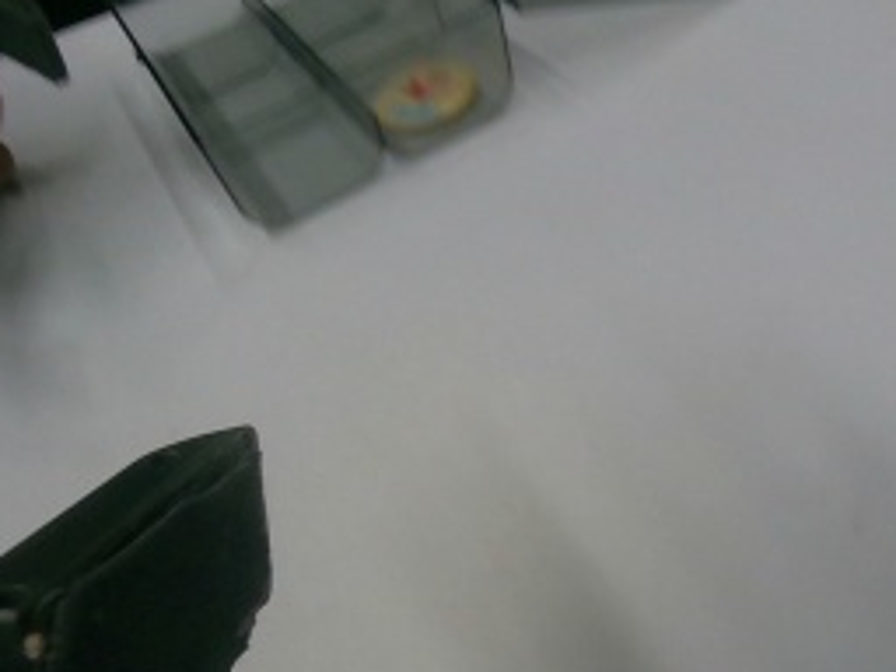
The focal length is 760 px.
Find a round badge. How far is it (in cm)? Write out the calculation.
Pixel: (428, 92)
Opposite edges: (375, 112), (475, 79)
Size in pixels = sqrt((475 - 375)**2 + (112 - 79)**2) = 105 px
Real size ~ 4.5 cm
Depth = focal length * real size / size in pixels = 760 * 4.5 / 105 = 32.6 cm
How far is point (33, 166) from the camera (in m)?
0.35
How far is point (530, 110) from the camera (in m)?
0.32
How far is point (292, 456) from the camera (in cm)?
23.3
